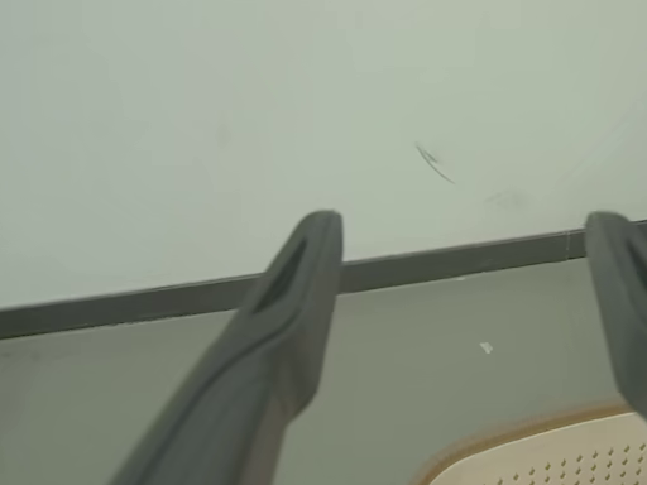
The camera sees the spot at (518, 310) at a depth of 678 millimetres.
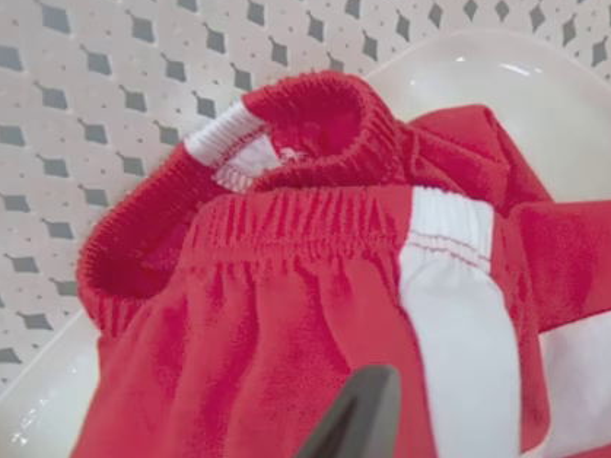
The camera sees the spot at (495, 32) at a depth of 200 millimetres.
